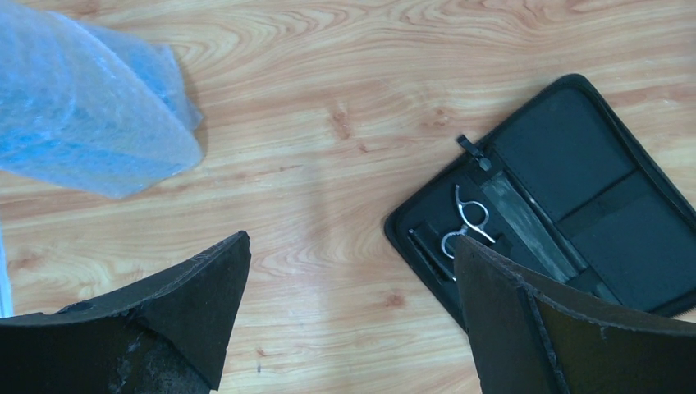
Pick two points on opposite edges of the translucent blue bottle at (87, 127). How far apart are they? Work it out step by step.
Physical size ≈ 11.9 cm
Endpoints: (72, 188), (113, 30)
Apparent size = sqrt((113 - 72)^2 + (188 - 30)^2) = 163 px
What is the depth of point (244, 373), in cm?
32.1
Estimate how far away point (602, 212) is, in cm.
30.5
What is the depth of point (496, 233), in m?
0.315
